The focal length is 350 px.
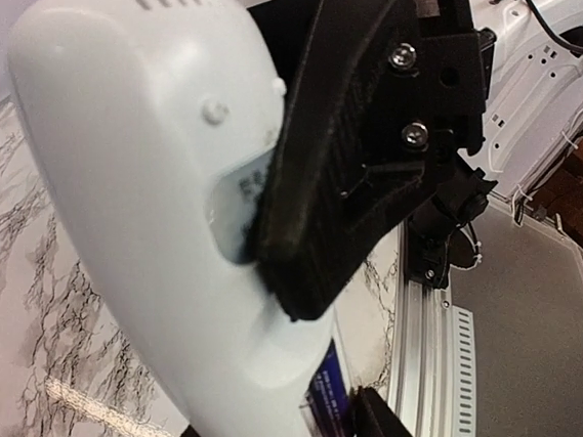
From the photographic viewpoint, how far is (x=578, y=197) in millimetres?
1561

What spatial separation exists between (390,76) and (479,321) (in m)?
0.455

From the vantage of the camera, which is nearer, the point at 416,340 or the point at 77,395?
the point at 77,395

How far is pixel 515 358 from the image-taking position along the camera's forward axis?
0.393 meters

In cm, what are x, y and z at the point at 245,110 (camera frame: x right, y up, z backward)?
(-0.6, 1.4, -4.2)

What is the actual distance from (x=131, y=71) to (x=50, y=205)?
0.432 meters

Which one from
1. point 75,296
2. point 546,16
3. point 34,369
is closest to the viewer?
point 546,16

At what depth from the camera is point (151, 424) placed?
0.815 feet

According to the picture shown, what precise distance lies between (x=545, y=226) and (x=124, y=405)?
0.849m

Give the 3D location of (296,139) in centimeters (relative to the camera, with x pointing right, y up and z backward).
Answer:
(0.1, 1.1, -4.7)

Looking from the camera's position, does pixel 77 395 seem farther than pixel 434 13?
Yes

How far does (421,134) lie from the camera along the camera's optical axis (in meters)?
0.085

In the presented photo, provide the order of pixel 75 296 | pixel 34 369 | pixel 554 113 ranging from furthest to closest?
pixel 554 113 > pixel 75 296 > pixel 34 369

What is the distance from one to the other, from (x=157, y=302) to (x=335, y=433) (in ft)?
0.214

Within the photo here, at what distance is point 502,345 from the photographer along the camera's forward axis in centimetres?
40.4

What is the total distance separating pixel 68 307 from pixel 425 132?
0.349 m

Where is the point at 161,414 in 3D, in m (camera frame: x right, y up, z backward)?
(-0.115, -0.173, -0.257)

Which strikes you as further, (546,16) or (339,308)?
(339,308)

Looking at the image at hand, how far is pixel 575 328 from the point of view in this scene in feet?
1.534

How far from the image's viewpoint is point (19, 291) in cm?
28.0

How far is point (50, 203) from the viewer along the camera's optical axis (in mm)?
359

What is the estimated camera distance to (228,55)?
0.040 metres

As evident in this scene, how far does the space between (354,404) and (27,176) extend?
48.1 centimetres
